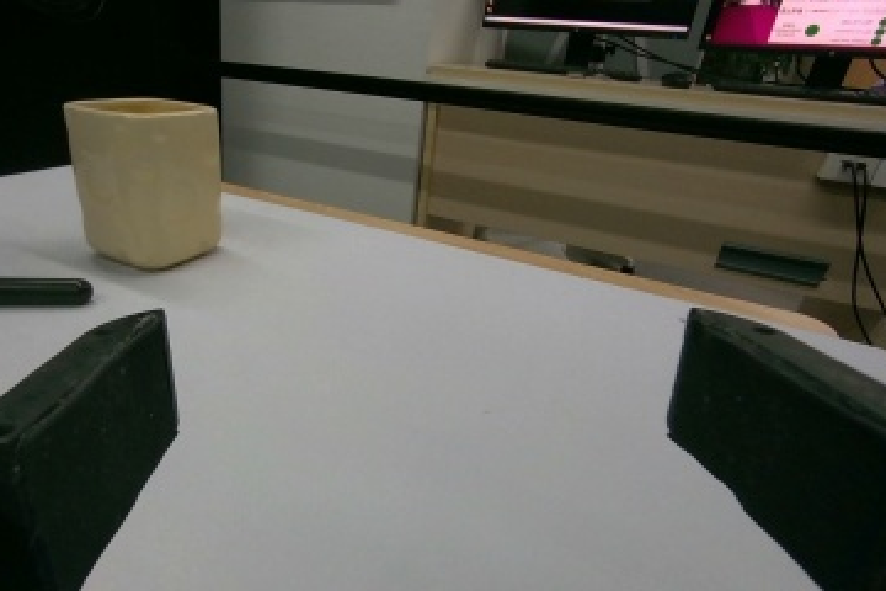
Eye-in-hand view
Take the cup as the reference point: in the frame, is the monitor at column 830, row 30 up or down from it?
up
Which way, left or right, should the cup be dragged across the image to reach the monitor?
right
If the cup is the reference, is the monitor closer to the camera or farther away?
farther
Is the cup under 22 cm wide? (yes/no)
yes
